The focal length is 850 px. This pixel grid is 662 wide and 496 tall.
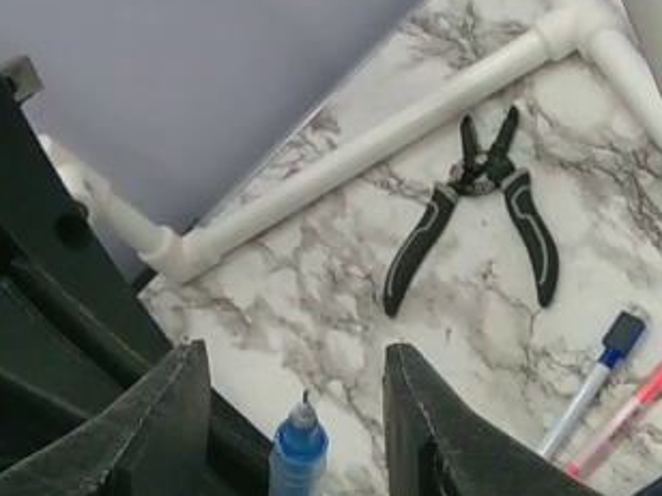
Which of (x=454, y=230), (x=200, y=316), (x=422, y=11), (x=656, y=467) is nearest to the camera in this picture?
(x=656, y=467)

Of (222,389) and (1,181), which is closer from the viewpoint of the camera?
(1,181)

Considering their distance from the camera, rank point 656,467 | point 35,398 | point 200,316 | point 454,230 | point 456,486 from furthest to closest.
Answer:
point 200,316 > point 454,230 > point 656,467 > point 35,398 > point 456,486

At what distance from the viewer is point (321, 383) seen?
0.57 metres

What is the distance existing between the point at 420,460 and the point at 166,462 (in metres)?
0.04

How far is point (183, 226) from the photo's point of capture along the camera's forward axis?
0.78 metres

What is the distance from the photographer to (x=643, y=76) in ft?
1.76

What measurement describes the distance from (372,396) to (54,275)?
0.39 meters

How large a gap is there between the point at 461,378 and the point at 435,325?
0.05 meters

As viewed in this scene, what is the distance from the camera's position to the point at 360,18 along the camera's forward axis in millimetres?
768

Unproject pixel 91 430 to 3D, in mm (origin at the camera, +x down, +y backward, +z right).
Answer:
(22, -102, -29)

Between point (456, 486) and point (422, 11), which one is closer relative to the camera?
point (456, 486)

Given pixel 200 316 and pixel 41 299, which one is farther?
pixel 200 316

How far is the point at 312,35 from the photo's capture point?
752 millimetres

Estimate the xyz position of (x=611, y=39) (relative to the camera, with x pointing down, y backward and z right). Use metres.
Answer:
(-0.139, -0.562, 0.187)

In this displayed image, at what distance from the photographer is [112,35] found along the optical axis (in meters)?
0.66

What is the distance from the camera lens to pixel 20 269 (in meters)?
0.18

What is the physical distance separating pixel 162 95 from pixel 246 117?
8.3 centimetres

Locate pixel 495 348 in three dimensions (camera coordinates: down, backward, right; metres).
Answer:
(0.062, -0.518, 0.101)

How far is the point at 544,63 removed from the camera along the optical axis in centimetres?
61.5

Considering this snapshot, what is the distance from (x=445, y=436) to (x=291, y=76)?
68.8 cm

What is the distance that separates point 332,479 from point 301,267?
6.88 inches

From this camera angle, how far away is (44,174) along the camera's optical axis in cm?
18.4
